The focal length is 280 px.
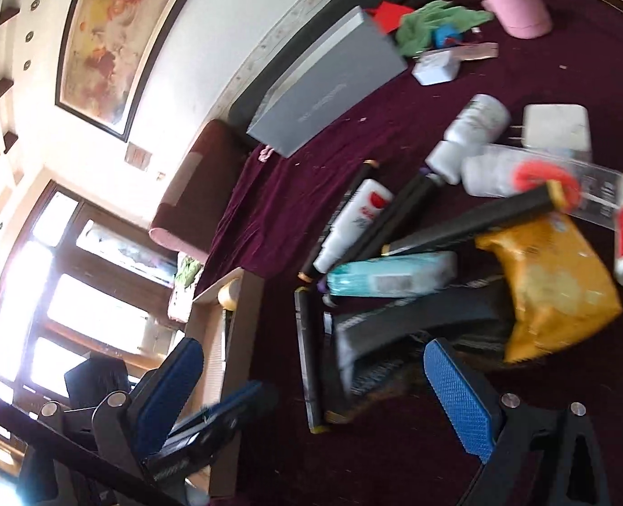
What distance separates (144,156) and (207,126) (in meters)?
0.879

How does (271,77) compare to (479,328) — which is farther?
(271,77)

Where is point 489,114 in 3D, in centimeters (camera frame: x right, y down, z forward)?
(13.3, -10.6, 15.9)

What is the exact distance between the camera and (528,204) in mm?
107

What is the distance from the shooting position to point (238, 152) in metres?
1.735

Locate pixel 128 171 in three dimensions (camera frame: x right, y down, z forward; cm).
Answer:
(-181.8, -83.4, 226.0)

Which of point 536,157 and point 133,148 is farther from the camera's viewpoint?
point 133,148

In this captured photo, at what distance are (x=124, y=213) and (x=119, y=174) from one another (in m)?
0.729

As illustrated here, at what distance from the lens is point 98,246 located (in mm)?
2575

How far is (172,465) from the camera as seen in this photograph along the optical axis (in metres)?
0.103

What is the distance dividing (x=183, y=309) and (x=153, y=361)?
879 millimetres

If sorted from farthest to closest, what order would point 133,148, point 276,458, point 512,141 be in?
point 133,148 > point 276,458 > point 512,141

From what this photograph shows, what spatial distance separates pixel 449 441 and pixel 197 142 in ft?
6.329

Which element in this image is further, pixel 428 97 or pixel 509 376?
pixel 428 97

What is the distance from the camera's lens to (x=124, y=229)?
284.0 centimetres

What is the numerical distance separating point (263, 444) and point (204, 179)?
5.164 ft

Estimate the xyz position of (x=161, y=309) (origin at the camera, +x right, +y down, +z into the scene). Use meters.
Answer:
(-1.765, 0.647, 2.891)

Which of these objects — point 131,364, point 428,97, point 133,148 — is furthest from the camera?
point 131,364

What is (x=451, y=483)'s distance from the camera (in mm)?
100

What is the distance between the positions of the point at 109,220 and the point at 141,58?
2.157 metres

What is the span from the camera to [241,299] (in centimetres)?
33.3

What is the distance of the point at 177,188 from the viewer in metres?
1.422

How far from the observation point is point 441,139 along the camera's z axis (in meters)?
0.223
